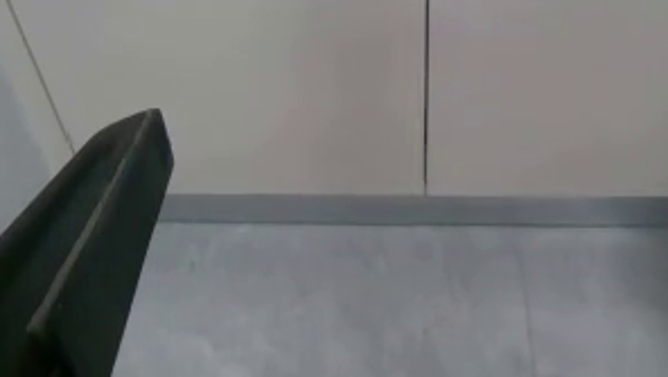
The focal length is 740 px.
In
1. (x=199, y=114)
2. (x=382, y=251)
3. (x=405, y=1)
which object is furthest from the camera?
(x=382, y=251)

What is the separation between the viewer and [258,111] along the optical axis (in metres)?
0.829

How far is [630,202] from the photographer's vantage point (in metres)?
0.965

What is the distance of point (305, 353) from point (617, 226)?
1.512ft

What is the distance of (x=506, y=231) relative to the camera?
1.007 meters

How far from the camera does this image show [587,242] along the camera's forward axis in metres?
0.984

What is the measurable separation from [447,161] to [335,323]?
0.831ft

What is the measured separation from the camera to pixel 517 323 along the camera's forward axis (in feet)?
3.003

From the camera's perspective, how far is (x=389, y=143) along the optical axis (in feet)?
2.799

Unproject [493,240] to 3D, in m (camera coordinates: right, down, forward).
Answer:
(0.222, 0.071, 0.999)

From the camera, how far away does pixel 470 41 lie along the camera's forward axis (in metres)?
0.739

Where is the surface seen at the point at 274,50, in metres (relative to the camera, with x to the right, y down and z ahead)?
(-0.060, -0.144, 0.764)

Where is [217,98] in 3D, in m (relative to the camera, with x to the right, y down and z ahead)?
(-0.126, -0.101, 0.818)

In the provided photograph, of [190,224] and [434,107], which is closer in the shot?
[434,107]

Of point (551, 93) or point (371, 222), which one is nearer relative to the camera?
point (551, 93)

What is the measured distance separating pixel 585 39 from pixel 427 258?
383 millimetres

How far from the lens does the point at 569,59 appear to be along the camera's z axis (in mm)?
747

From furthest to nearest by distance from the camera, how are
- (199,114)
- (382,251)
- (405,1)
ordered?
(382,251) → (199,114) → (405,1)

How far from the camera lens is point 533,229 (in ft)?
3.299

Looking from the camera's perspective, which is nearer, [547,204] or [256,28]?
[256,28]

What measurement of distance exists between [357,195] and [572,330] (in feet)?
1.043

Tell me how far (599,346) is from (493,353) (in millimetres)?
132

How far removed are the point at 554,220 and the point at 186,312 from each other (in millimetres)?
509
